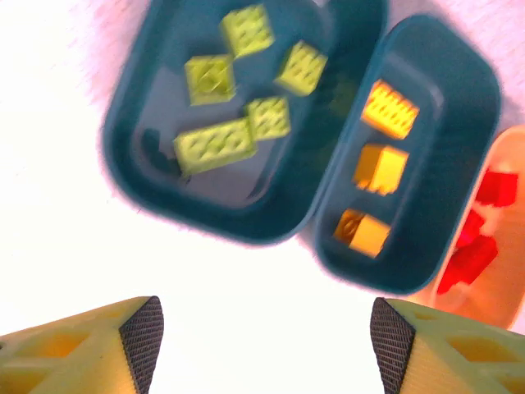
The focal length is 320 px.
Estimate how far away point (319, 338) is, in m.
0.366
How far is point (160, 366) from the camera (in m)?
0.301
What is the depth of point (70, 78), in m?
0.237
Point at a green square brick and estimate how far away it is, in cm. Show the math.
Position in the image: (268, 115)
Endpoints: (249, 121), (289, 115)
Span in pixels = sqrt((289 - 249)**2 + (121 - 115)**2) = 40 px
Physical span ~ 3.7 cm
Distance = focal length * physical span / span in pixels = 320 * 3.7 / 40 = 29.6 cm
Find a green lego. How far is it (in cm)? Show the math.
Position in the image: (210, 77)
Endpoints: (207, 56), (213, 102)
Span in pixels = sqrt((213 - 207)**2 + (102 - 56)**2) = 46 px
Physical span ~ 3.5 cm
Distance = focal length * physical span / span in pixels = 320 * 3.5 / 46 = 24.3 cm
